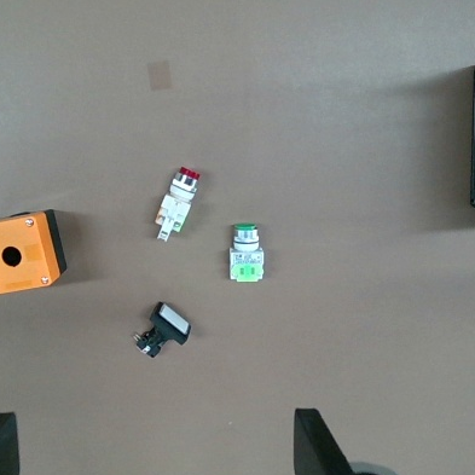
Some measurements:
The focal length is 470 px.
Q: how far do the fingers have to go forward to get to the orange box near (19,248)
No need to be exact. Say it as you would aloud.
A: thirty-four centimetres
Q: For the orange box, what's the left/right correction for the gripper? No need to be exact. Say it as you would aloud.
A: left: seventeen centimetres
Q: Looking through the gripper camera, what's the vertical distance between the gripper's aim line and the orange box? No need to be exact. Say it as you would aloud.
A: up: three centimetres
